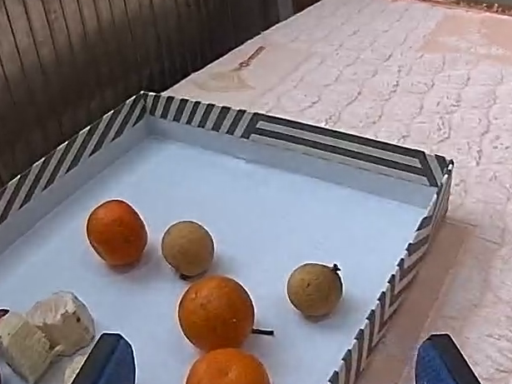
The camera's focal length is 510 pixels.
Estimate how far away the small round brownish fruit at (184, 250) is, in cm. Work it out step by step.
Actual size: about 2.5 cm
Edge pixels: (170, 265), (206, 229)
Size in pixels = sqrt((206 - 170)^2 + (265 - 229)^2) = 51 px
Distance from the camera = focal length * actual size / size in pixels = 510 * 2.5 / 51 = 25.0 cm
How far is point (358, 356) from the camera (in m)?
0.184
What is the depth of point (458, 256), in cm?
25.0
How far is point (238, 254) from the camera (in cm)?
26.5
